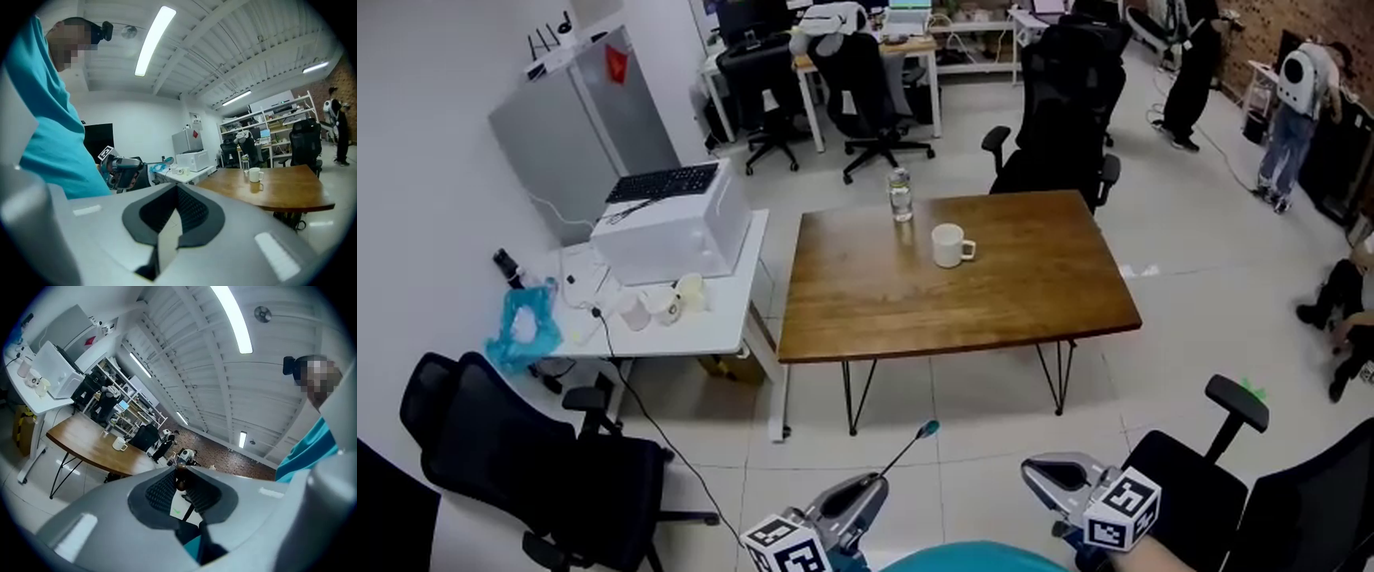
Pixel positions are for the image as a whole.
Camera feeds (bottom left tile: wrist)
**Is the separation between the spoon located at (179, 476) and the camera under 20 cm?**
yes

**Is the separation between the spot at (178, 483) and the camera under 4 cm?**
no

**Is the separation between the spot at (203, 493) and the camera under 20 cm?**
yes

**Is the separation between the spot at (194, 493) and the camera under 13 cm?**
yes

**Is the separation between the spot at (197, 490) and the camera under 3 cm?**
no

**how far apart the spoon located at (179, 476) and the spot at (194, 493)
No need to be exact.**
1 in

